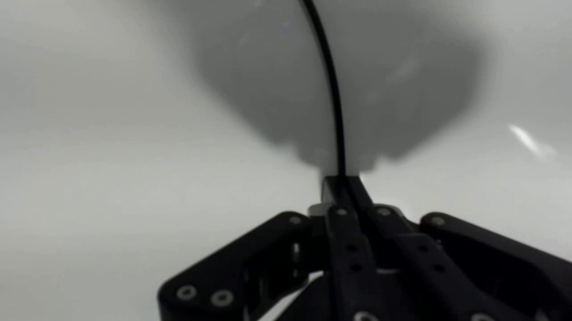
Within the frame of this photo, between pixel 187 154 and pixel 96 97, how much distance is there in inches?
2.19

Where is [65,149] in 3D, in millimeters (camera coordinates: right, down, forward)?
(-128, -8, 189)

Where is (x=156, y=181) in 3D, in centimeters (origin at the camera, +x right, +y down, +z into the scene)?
(-7.6, 1.1, 19.0)

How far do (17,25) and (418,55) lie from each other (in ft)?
0.653

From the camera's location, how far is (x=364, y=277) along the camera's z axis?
0.084m

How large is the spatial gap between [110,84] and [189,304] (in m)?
0.137

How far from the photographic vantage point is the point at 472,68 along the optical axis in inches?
5.87

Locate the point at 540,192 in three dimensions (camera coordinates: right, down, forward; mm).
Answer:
(128, 16, 167)

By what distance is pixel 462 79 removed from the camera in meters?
0.151

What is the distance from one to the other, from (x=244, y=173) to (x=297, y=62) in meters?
0.066

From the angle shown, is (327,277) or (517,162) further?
(517,162)

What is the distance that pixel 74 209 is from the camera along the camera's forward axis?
20.5 cm

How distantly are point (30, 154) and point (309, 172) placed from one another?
165 millimetres

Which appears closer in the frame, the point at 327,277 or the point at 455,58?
the point at 327,277

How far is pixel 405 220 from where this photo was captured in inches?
4.86

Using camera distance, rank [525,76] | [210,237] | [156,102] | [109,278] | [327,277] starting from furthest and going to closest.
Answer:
[109,278] > [210,237] > [156,102] > [525,76] > [327,277]

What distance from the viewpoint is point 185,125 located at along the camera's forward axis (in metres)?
0.175

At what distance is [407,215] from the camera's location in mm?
180

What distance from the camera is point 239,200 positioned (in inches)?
7.41

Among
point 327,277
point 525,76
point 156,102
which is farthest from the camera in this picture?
point 156,102

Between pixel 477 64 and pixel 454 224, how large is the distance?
0.255 ft

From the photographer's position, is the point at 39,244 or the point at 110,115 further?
the point at 39,244

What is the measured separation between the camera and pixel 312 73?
0.516ft
